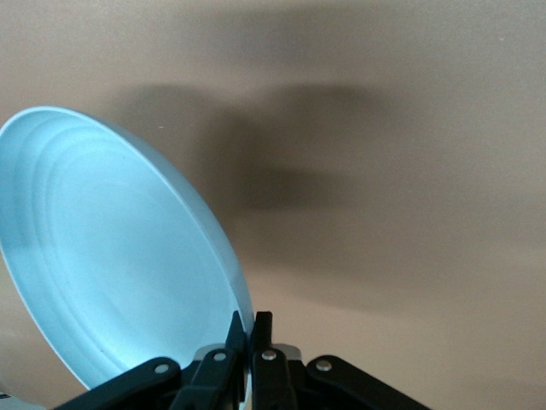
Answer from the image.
(1) Depth estimate for the light blue plate at <110, 257>, please.
Solution: 210 mm
(2) Does the spot at pixel <299, 155> appear closer to the camera than the spot at pixel <158, 160> in this picture?
Solution: no
(3) Give the depth of the spot at pixel <84, 330> relative to the camera.
Solution: 231 mm
(4) When you look at this photo, can you tell me which of the two, the spot at pixel <288, 337> or the spot at pixel <314, 369>, is positioned farther away from the camera that took it?
Solution: the spot at pixel <288, 337>
(5) If you measured from the camera, would the spot at pixel <271, 29> or the spot at pixel <136, 194> be closer?
Solution: the spot at pixel <136, 194>
(6) distance from the spot at pixel <299, 155> to the light blue plate at <110, 257>?
Solution: 150 mm
